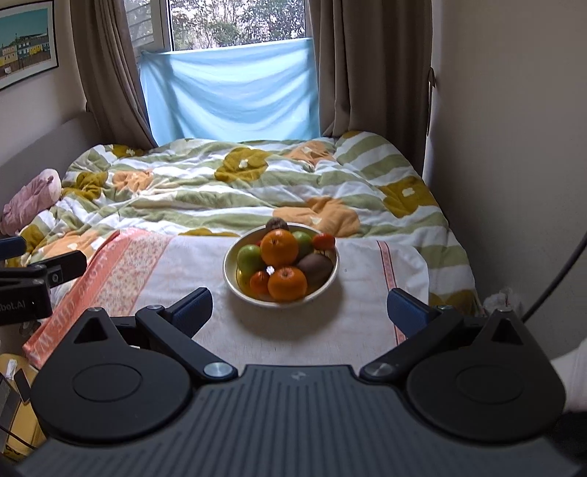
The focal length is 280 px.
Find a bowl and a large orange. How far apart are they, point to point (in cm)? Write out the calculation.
Bowl: pixel (229, 265), depth ~ 46.2 cm
Large orange: pixel (280, 244), depth ~ 42.2 cm
Offset in the image plane ~ 10.0 cm
Depth offset = 46.2 - 42.2 = 4.0 cm
Straight-line distance = sqrt(offset in the image plane**2 + depth offset**2) = sqrt(10.0**2 + 4.0**2) = 10.8 cm
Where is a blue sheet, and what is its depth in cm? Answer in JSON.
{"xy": [247, 91], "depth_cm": 149.2}
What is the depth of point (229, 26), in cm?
127.0
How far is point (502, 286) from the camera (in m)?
0.716
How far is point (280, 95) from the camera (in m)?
1.499
